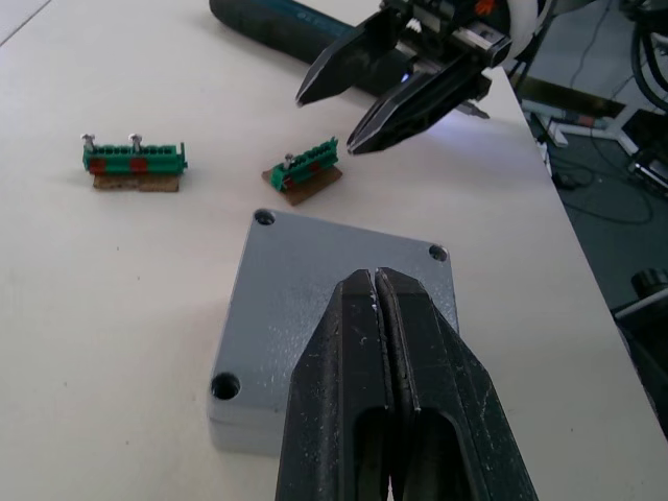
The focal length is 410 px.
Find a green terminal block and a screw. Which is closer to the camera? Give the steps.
Green terminal block: at (300, 167), depth ≈ 22.6 cm
Screw: at (89, 138), depth ≈ 19.8 cm
Depths: 19.8 < 22.6
Answer: screw
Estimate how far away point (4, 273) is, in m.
0.171
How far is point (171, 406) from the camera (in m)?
0.153
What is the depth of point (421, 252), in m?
0.151
